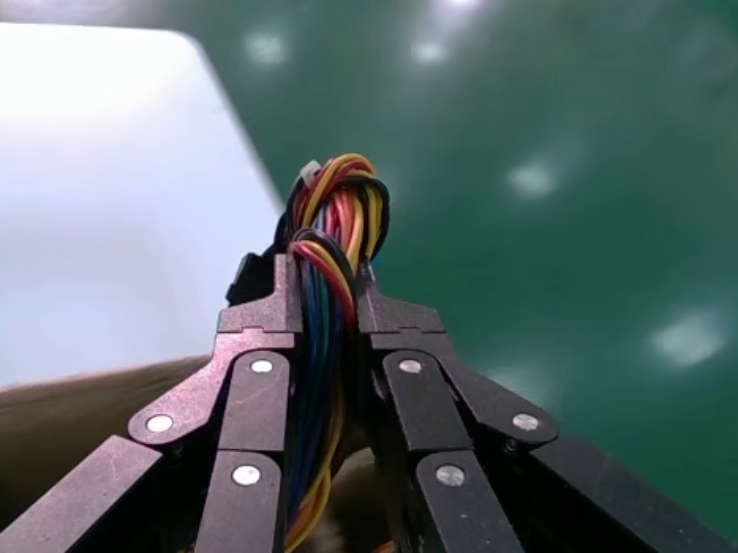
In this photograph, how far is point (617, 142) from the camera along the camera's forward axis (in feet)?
9.057

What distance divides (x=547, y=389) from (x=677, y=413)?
0.393 meters

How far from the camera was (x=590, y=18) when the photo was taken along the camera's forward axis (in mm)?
3494

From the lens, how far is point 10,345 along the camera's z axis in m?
0.635

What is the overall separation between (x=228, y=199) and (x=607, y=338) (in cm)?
142.4

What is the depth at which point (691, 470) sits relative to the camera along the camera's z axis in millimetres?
1819

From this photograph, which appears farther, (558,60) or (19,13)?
(558,60)

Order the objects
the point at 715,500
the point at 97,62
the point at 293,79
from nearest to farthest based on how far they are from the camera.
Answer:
the point at 97,62 → the point at 715,500 → the point at 293,79

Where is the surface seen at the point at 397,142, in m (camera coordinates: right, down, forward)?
(0.082, -0.425, 2.224)

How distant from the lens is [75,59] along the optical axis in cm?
96.4

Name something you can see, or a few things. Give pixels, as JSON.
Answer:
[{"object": "wires", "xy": [340, 204]}]

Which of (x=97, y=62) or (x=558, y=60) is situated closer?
(x=97, y=62)

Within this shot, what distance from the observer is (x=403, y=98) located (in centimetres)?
240.5

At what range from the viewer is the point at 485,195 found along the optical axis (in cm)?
223.0

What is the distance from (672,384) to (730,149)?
5.069 feet

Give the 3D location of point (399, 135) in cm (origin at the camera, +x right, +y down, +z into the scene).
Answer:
(8.8, -45.7, 225.5)

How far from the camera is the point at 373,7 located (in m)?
2.759

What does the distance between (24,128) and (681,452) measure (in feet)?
5.590
